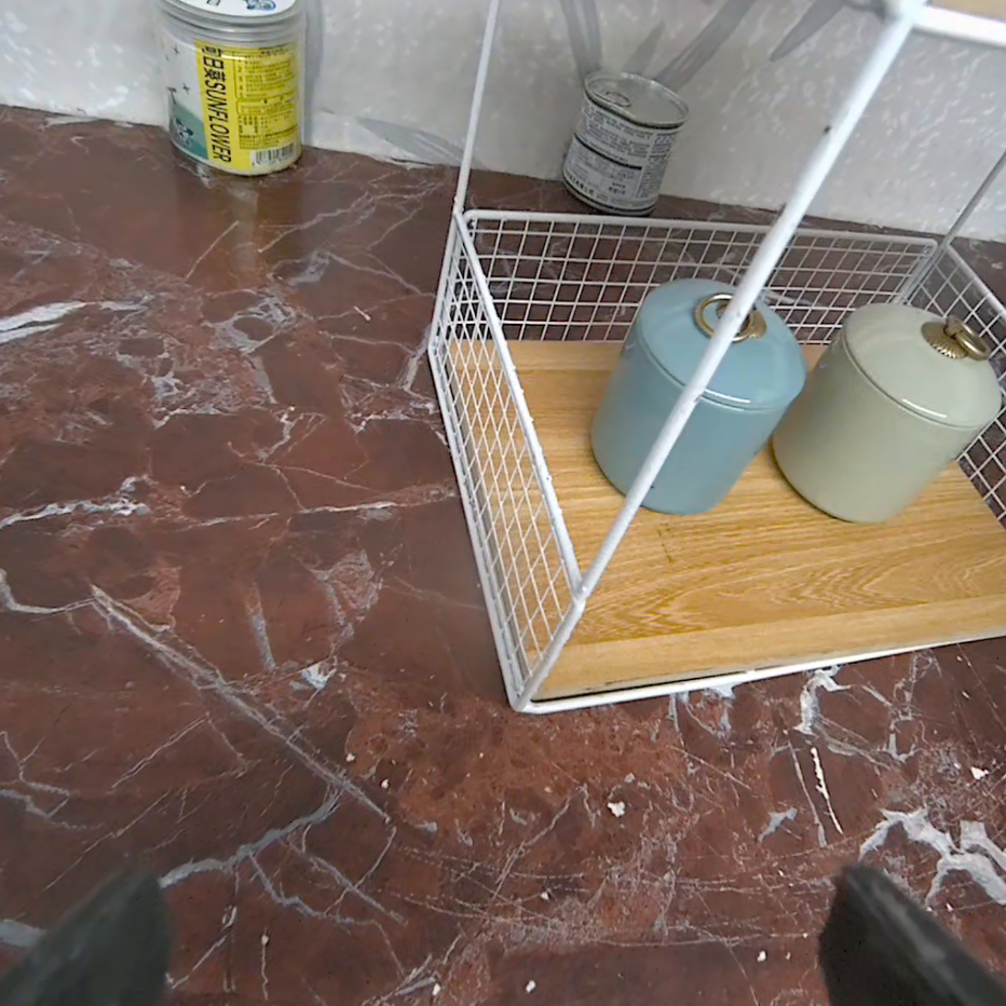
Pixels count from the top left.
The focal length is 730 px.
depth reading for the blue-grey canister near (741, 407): 29.4cm
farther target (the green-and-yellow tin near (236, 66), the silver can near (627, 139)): the silver can
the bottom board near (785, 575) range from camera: 34.5cm
